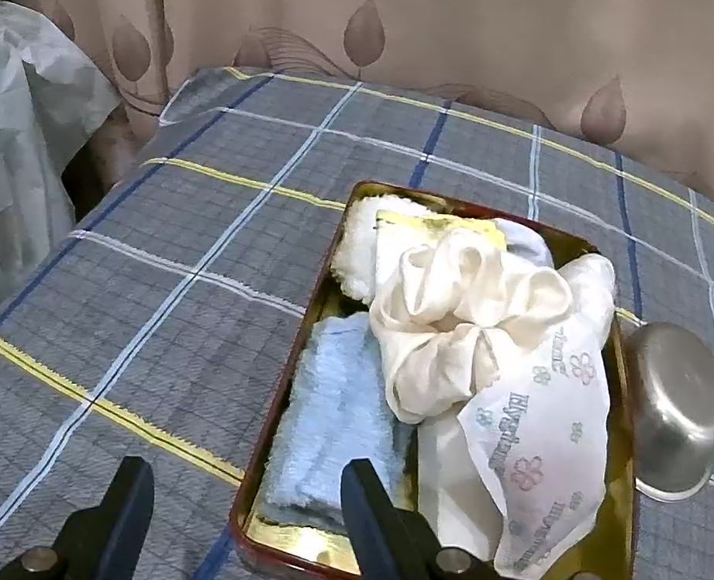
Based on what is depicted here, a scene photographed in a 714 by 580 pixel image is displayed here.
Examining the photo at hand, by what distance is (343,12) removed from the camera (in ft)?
1.582

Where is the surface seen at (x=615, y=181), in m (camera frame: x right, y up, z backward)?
(0.282, 0.119, -0.450)

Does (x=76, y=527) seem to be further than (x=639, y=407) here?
No

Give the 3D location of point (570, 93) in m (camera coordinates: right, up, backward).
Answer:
(0.247, 0.218, -0.463)

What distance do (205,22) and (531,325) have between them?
48.2cm

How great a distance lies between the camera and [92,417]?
0.215 metres

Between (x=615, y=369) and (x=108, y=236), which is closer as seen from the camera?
(x=615, y=369)

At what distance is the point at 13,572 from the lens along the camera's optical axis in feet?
0.177

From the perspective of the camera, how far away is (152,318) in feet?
0.873

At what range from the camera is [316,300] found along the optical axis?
0.241 m

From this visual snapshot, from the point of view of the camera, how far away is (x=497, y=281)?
191 millimetres

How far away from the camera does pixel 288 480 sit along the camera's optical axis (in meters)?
0.181

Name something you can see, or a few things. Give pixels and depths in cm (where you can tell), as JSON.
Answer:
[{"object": "cream satin cloth", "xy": [453, 316], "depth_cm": 19.0}, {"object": "fluffy white cloth", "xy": [358, 256], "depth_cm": 26.5}, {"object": "upturned steel bowl", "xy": [677, 408]}, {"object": "red tin tray", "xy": [294, 556]}, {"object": "light blue towel", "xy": [332, 416], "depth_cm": 20.2}, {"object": "white flower-printed tissue pack", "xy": [533, 450], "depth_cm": 16.5}]

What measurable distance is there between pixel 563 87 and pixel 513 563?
473mm

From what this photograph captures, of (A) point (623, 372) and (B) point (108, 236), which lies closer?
(A) point (623, 372)

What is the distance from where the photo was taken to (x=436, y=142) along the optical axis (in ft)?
1.456

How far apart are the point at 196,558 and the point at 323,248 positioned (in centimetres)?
21.4

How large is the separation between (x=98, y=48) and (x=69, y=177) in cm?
31.0
